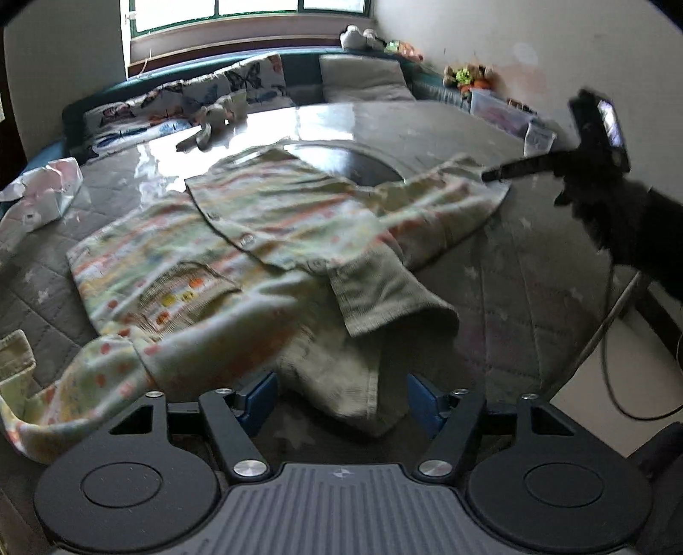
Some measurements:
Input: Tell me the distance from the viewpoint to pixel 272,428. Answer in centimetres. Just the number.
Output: 18.4
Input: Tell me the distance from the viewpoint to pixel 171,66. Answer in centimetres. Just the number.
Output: 126.9
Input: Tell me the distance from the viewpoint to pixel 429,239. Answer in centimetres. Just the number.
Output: 28.8
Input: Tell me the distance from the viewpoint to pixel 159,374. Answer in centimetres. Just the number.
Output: 15.8
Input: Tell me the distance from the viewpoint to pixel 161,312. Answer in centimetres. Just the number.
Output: 22.5
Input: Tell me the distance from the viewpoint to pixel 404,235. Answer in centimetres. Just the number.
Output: 27.4
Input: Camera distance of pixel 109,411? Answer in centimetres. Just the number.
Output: 14.0
